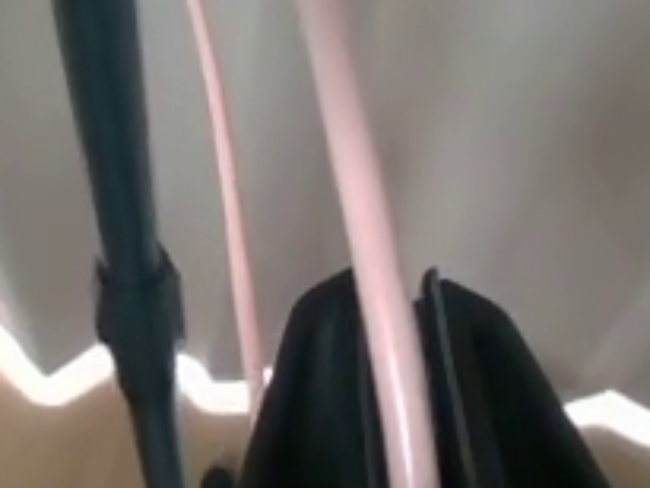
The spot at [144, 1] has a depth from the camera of 64.7cm.
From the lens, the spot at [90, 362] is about 110.1cm away.
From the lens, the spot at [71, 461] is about 105.0cm away.
